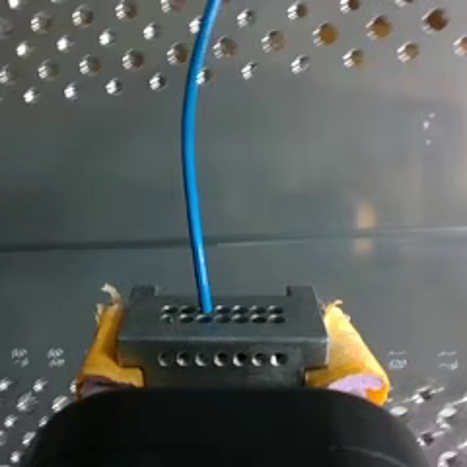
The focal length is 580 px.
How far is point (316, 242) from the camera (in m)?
0.245
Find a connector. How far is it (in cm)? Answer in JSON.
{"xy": [224, 329], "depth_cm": 11.5}
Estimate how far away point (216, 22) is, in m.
0.236
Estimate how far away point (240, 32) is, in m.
0.235
